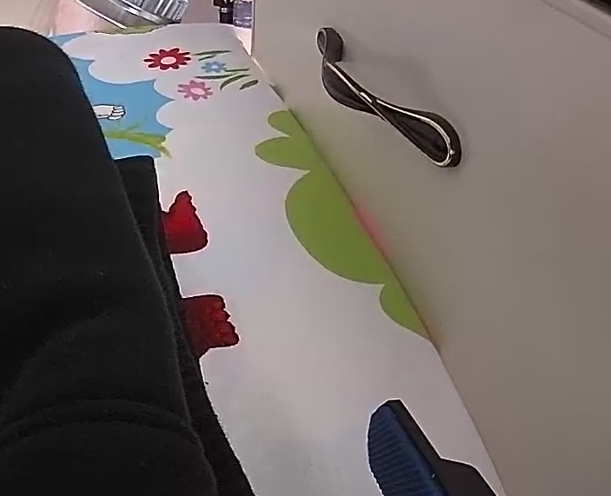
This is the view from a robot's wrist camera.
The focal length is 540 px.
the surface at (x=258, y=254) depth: 23 cm
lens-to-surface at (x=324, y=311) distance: 21 cm
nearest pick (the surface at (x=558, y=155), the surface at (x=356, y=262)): the surface at (x=558, y=155)
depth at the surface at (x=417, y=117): 19 cm
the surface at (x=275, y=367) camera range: 19 cm
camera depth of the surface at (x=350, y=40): 25 cm
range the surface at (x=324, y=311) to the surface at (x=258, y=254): 4 cm
